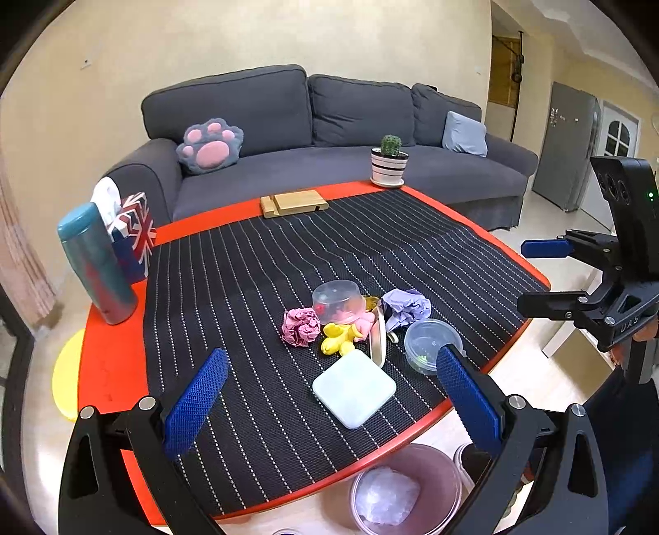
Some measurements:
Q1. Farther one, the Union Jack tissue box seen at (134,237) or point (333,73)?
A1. point (333,73)

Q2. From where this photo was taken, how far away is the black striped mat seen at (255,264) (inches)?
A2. about 14 in

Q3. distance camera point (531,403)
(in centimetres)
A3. about 58 cm

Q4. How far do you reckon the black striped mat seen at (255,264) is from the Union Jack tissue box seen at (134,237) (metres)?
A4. about 0.20 m

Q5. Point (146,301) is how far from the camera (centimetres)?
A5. about 28 cm

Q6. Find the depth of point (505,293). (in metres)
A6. about 0.31 m

